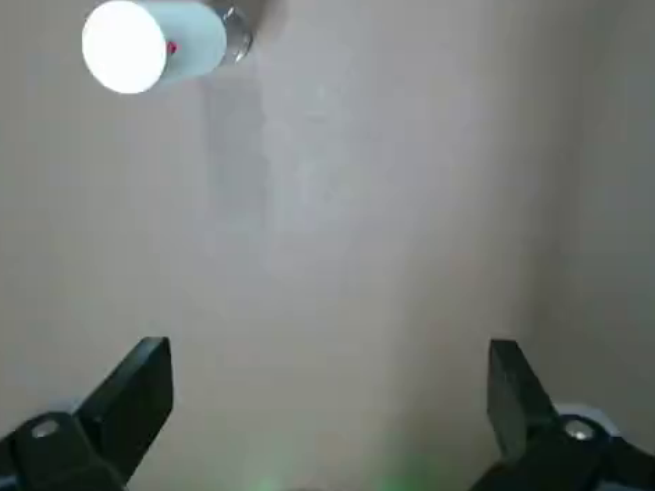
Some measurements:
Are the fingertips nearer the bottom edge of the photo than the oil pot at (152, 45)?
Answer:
yes
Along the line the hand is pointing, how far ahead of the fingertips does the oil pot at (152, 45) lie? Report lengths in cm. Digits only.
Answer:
20.7
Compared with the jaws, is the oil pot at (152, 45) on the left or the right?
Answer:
left
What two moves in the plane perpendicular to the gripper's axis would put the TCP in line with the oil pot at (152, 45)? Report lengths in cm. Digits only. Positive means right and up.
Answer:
-13.2, 10.8
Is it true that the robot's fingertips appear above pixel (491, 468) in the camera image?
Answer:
yes
